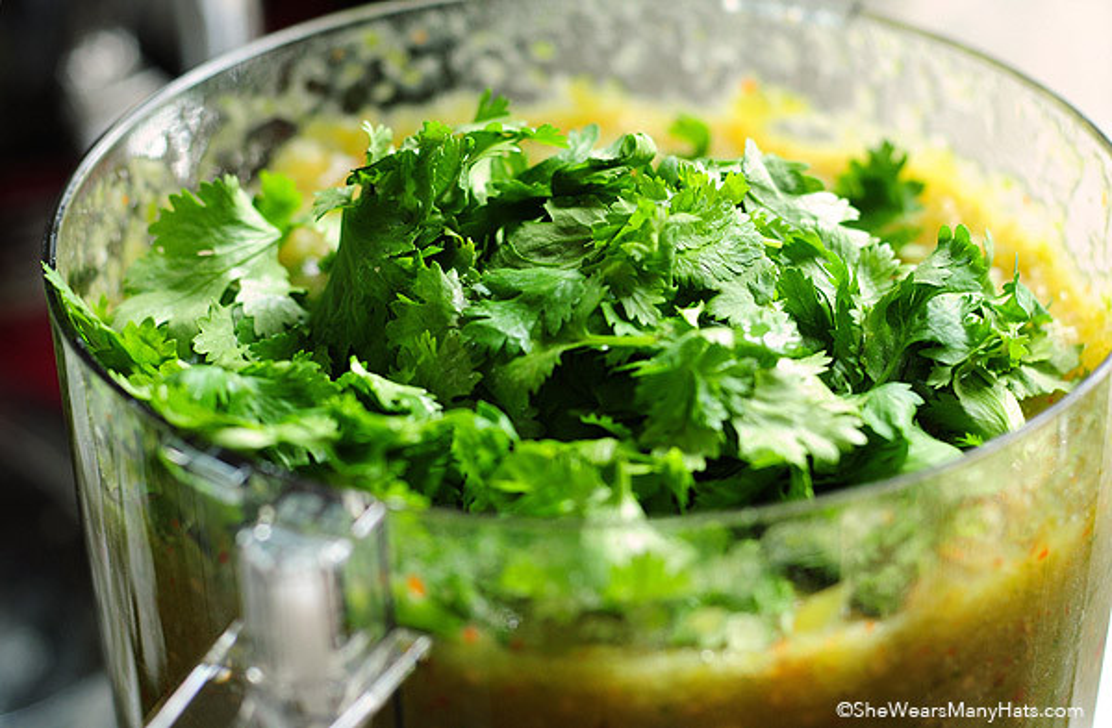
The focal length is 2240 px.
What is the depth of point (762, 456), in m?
0.323
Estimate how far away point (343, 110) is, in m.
0.469
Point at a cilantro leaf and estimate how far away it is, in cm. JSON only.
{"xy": [208, 262], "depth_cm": 38.8}
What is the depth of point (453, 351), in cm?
34.6
